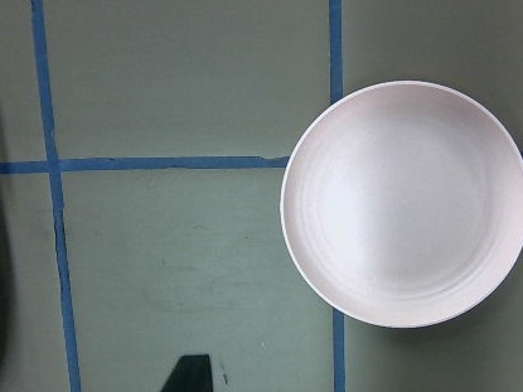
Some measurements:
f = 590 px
What's the actual width across the bowl near x=406, y=202? I need it in meters. Answer: 0.197
In this picture, how far from the camera is the bowl near x=406, y=202? I need it in meters. Answer: 0.488
